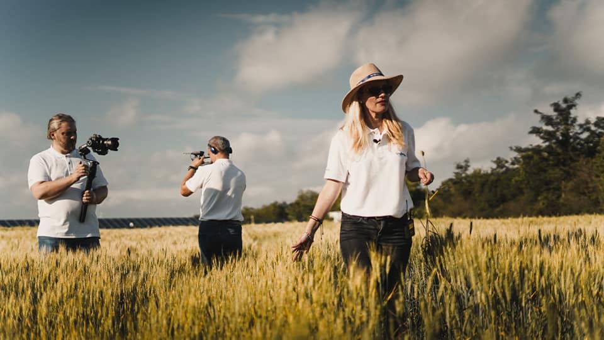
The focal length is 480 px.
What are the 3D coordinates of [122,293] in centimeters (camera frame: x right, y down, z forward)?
(-133, 92, 353)

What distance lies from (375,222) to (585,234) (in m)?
4.67

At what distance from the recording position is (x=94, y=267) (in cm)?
405

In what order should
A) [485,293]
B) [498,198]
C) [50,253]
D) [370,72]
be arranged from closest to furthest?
[485,293]
[370,72]
[50,253]
[498,198]

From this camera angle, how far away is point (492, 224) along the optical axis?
41.5 ft

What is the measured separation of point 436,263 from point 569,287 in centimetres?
82

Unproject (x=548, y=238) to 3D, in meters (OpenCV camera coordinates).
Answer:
(2.88, 0.81, 5.58)

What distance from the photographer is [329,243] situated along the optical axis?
5.50 metres

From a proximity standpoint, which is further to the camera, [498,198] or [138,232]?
[498,198]

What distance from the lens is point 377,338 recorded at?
2.24 m

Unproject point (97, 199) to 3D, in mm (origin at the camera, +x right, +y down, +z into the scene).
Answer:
(-2082, 298, 4863)

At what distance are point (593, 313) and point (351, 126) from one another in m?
1.85

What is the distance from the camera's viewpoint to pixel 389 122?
3252 mm

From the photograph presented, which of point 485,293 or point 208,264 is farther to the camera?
point 208,264

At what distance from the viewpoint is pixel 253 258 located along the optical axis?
16.4ft

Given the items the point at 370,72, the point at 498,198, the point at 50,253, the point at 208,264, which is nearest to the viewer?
the point at 370,72

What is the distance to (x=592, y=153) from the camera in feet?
163

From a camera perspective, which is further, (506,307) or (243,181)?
(243,181)

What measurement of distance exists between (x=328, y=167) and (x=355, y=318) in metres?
1.28

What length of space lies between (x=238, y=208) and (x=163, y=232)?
12.2 m

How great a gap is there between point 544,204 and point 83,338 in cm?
5259

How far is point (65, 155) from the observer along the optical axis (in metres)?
4.83

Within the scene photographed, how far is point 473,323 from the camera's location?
2.73 m
